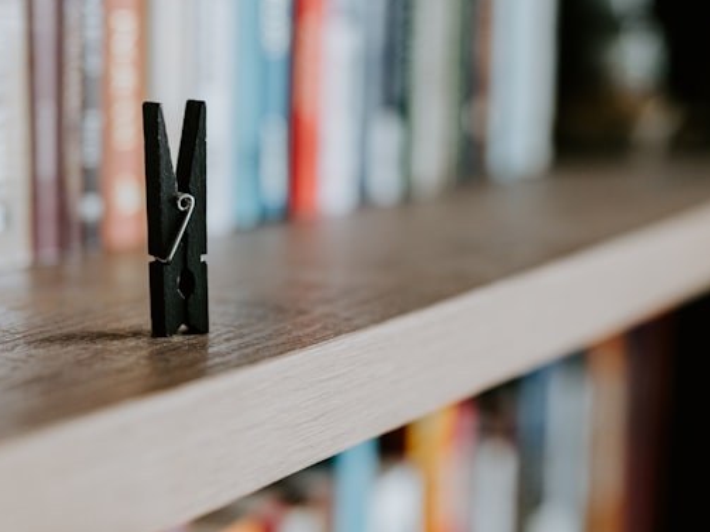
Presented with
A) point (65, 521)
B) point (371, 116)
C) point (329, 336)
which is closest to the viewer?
point (65, 521)

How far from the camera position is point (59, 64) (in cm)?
53

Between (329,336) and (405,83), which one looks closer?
(329,336)

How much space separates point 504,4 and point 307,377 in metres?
0.51

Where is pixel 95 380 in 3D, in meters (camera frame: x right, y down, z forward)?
(-0.07, 0.03, 0.35)

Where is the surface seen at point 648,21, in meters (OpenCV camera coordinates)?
(0.24, -0.20, 1.11)

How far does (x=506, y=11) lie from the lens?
0.85 m

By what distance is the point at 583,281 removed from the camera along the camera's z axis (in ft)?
1.88

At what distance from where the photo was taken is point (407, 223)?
67cm

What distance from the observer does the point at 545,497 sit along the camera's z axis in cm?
89

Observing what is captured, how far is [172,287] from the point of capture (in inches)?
16.1

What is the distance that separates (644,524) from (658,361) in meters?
0.13

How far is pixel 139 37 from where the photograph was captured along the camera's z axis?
57 cm

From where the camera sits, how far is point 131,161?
58 centimetres

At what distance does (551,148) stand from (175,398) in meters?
0.69

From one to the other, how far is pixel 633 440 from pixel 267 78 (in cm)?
52

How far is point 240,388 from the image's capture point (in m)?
0.36

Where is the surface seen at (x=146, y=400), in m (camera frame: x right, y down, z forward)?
(-0.05, 0.03, 0.33)

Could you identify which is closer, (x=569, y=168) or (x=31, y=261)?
(x=31, y=261)

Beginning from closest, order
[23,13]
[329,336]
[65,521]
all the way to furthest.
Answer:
1. [65,521]
2. [329,336]
3. [23,13]

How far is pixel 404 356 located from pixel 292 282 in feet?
0.25

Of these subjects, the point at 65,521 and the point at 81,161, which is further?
the point at 81,161

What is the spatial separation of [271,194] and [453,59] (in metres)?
0.18
